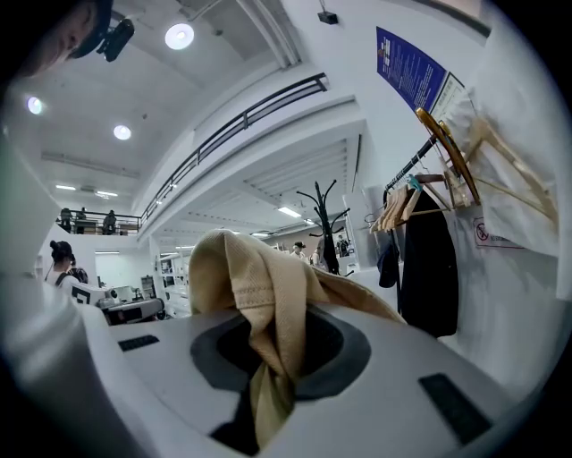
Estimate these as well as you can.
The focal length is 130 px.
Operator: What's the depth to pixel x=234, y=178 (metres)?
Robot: The camera is 1.721 metres from pixel x=234, y=178.
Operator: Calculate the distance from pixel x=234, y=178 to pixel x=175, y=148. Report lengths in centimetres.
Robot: About 341.2 centimetres, straight-line.
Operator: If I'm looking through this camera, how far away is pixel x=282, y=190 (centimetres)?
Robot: Estimated at 300.4 centimetres.
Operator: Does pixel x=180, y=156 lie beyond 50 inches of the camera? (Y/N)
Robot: Y
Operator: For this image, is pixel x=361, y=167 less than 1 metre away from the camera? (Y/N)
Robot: N
